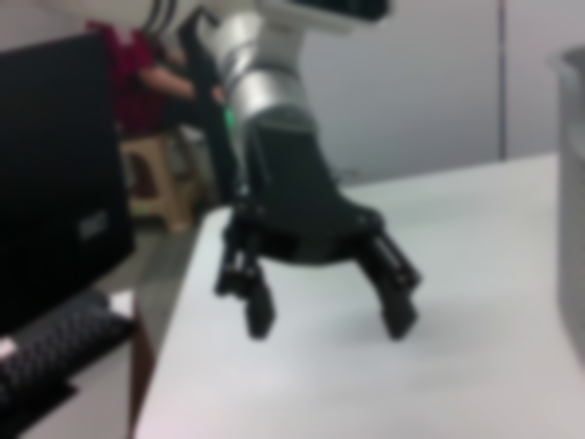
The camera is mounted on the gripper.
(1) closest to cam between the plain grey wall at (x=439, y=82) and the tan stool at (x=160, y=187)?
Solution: The plain grey wall
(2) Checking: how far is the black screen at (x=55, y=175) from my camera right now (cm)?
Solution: 73.1 cm
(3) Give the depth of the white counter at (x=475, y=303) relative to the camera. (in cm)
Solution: 45.6 cm
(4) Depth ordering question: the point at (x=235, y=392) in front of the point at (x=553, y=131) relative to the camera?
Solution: Yes
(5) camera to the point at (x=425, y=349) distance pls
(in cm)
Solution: 41.7 cm
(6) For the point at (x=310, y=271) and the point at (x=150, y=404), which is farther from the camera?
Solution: The point at (x=310, y=271)
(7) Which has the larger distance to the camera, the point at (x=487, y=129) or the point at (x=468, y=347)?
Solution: The point at (x=487, y=129)
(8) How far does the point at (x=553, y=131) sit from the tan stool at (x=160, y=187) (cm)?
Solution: 182.0 cm
